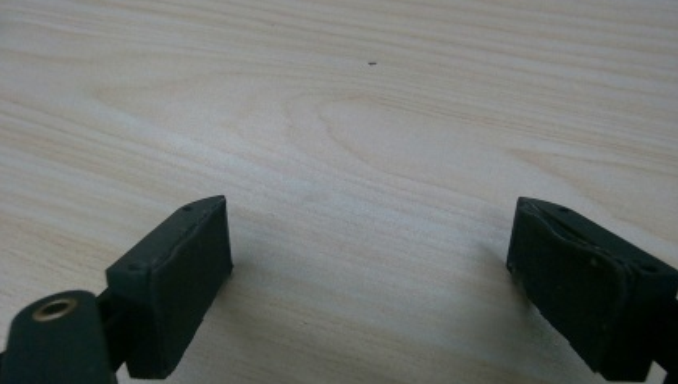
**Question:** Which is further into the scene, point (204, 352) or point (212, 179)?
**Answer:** Point (212, 179).

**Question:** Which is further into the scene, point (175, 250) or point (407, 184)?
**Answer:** Point (407, 184).

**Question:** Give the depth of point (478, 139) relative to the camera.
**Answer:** About 12.3cm.

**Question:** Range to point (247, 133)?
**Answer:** About 12.5cm.

